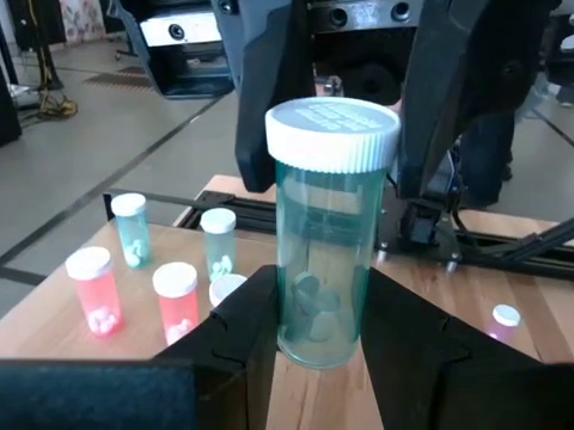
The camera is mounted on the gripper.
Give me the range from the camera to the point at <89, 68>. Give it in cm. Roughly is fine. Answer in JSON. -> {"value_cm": 496}
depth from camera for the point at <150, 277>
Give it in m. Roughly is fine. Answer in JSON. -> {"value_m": 0.33}
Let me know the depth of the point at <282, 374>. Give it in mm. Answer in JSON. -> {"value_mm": 425}
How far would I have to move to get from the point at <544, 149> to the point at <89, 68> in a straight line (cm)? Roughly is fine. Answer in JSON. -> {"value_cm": 527}
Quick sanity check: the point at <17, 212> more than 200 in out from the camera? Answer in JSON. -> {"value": false}
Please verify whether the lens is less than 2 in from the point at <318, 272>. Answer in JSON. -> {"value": false}
